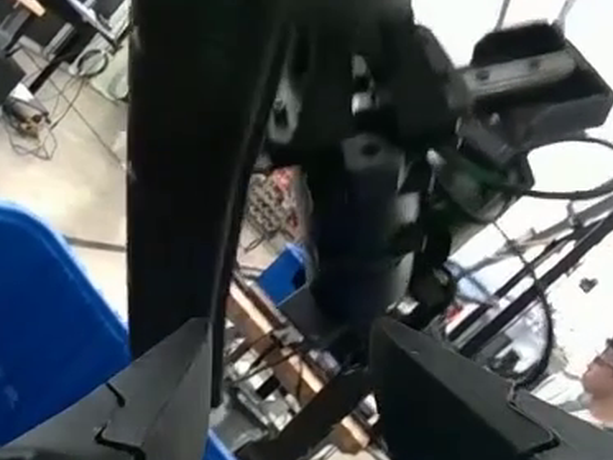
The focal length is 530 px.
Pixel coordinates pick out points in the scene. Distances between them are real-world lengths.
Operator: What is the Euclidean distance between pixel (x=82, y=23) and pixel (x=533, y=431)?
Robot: 4.43 m
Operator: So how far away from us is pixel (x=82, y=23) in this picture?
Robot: 3.85 m
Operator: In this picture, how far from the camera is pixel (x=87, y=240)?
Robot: 3.29 m
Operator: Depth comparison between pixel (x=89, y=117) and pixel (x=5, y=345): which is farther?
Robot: pixel (x=89, y=117)
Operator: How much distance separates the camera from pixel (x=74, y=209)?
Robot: 3.47 m
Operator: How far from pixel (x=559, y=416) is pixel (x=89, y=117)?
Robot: 5.29 m
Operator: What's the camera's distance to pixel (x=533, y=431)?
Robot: 0.06 m
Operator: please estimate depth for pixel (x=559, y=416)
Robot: 0.07 m
